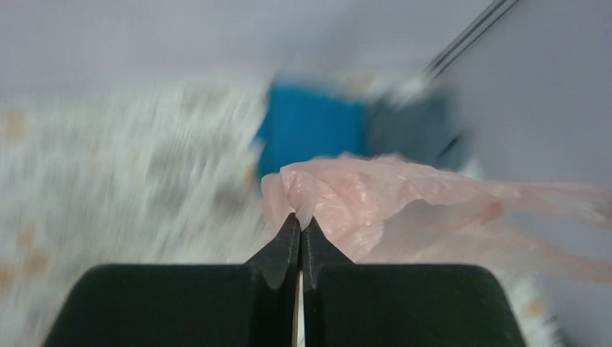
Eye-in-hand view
**Question:** Find the distance between the spot at pixel [532, 103] and the camera. Measure in millimeters.
**Answer:** 647 mm

**Question:** So how far is the spot at pixel [532, 103] from the spot at pixel [316, 67]? Measure in millimeters.
**Answer:** 462 mm

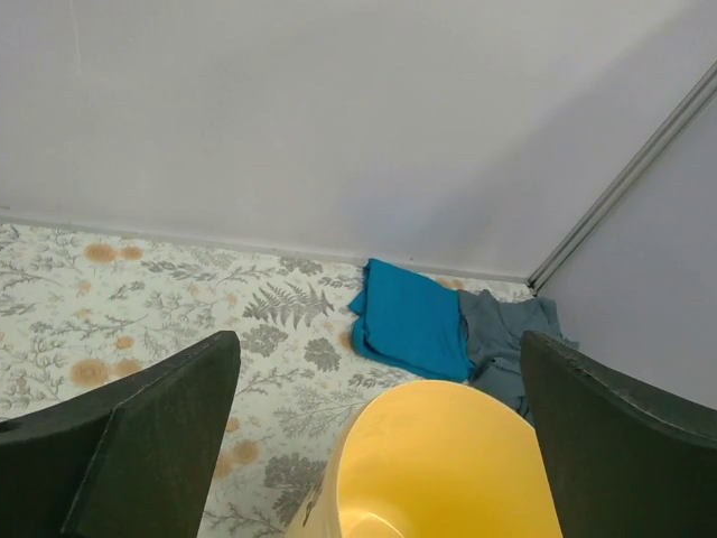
**Question:** Find the distance between the spot at pixel [496, 126] and the camera. Measure in millimeters.
**Answer:** 801 mm

**Question:** So how far is the spot at pixel [499, 129] from the spot at pixel [496, 126]? Measure in millimeters.
**Answer:** 10 mm

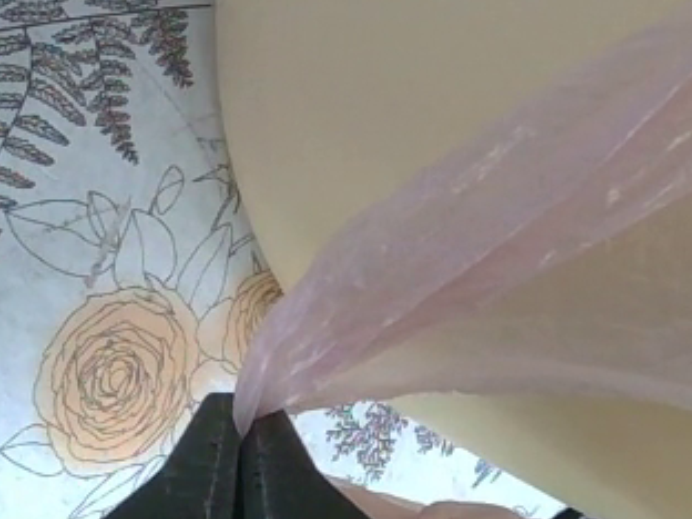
**Question:** Find the distance between the spot at pixel [285, 165] and the camera. Measure in millimeters.
**Answer:** 180 mm

**Question:** So how far is the spot at pixel [595, 380] from the spot at pixel [358, 265]? Measure in millimeters.
**Answer:** 35 mm

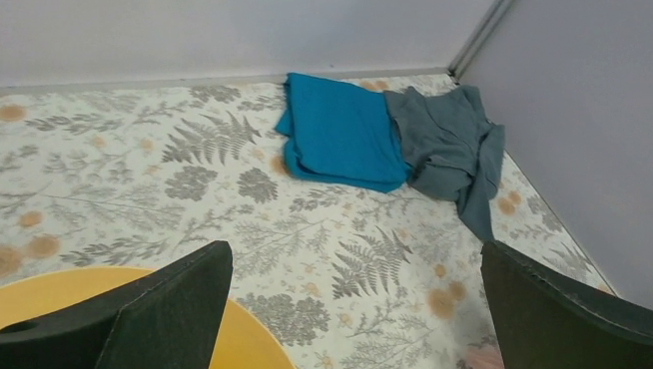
**Question:** Find the distance between the spot at pixel [116, 296] and the camera. Measure in millimeters.
**Answer:** 97 mm

**Question:** So how far is the spot at pixel [643, 223] from the spot at pixel [247, 335]? Measure in millimeters.
**Answer:** 807 mm

